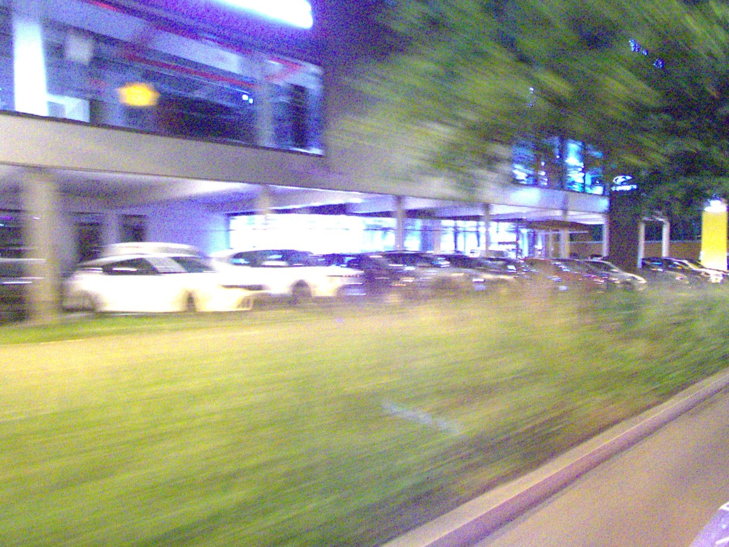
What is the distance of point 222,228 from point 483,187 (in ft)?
79.0

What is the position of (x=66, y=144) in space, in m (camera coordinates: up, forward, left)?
(2.83, 10.81, 6.80)

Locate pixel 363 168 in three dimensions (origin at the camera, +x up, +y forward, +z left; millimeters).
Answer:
(3534, 16956, 76)

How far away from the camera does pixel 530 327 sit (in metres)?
5.40

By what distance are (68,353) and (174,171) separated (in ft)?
24.7

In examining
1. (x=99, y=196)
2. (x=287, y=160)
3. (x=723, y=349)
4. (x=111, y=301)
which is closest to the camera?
(x=723, y=349)

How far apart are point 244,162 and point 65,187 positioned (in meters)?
10.1

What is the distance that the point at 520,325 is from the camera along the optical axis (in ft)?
18.2

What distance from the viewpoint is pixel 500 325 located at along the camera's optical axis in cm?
532

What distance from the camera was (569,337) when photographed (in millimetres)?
5621

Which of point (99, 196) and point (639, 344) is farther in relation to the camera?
point (99, 196)

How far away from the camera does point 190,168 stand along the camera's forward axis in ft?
41.9

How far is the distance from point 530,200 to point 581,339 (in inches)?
801

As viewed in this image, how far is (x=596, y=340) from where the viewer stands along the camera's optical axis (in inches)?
223

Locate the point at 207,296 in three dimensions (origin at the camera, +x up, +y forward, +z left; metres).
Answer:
(-0.39, 8.60, 2.81)

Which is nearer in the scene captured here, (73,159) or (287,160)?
(73,159)

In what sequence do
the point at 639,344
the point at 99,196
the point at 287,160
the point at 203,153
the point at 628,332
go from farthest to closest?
the point at 99,196
the point at 287,160
the point at 203,153
the point at 628,332
the point at 639,344

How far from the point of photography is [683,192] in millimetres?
14176

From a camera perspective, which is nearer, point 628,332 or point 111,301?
point 628,332

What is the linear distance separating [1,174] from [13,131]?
9.24 ft

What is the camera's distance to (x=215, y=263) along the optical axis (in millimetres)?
10433

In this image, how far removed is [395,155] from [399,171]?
0.88 feet

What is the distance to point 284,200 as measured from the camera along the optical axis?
23204 mm
